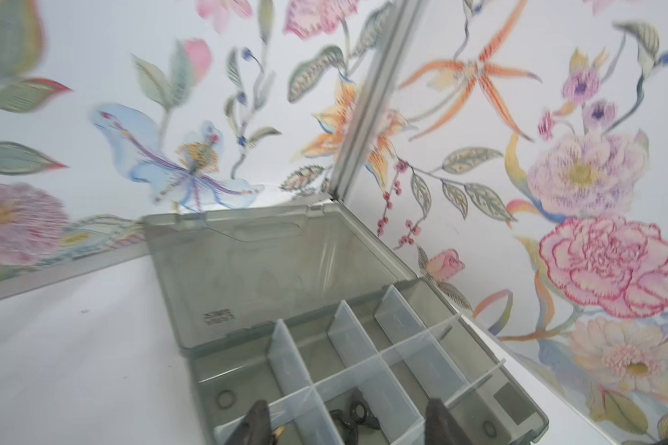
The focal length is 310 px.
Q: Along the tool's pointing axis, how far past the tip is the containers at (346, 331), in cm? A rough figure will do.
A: 18
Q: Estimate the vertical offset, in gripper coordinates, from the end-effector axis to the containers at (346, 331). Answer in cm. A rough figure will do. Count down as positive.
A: 13
